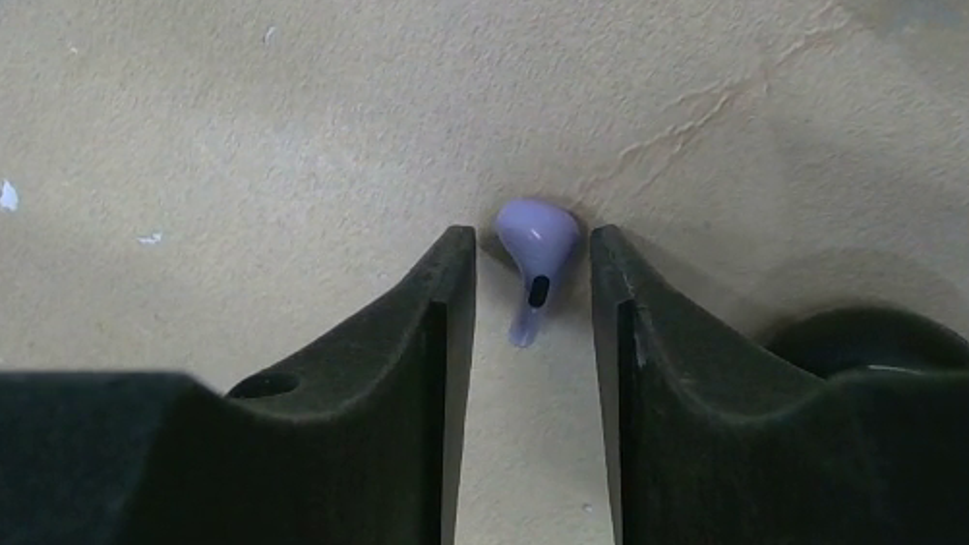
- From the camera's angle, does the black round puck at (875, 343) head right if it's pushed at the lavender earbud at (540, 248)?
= no
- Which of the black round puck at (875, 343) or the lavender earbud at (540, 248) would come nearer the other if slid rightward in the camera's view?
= the lavender earbud
